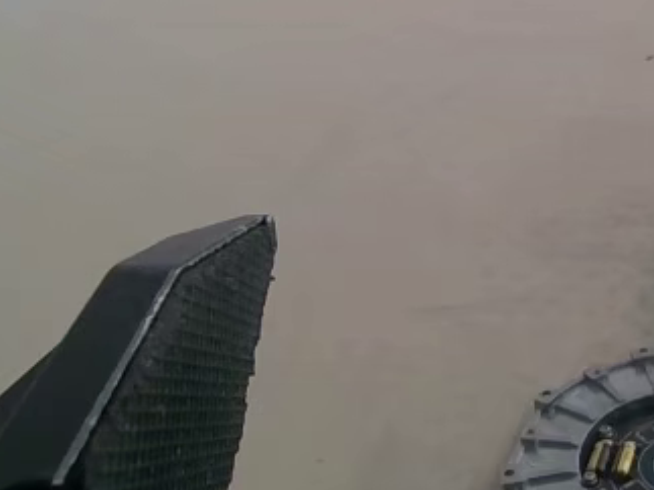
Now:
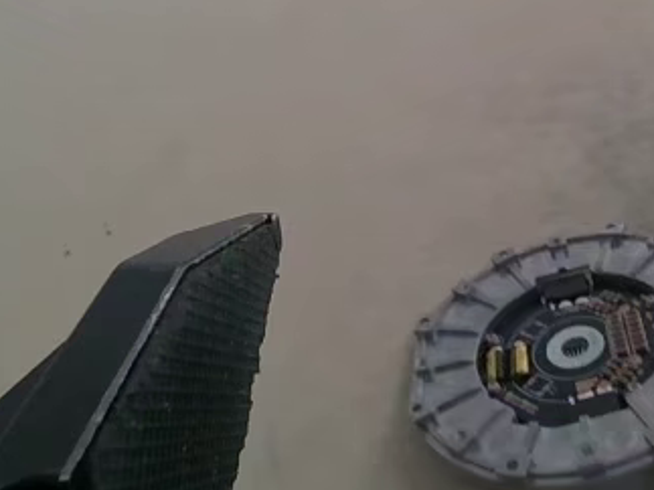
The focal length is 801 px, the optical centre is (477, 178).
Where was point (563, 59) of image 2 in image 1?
[618, 190]
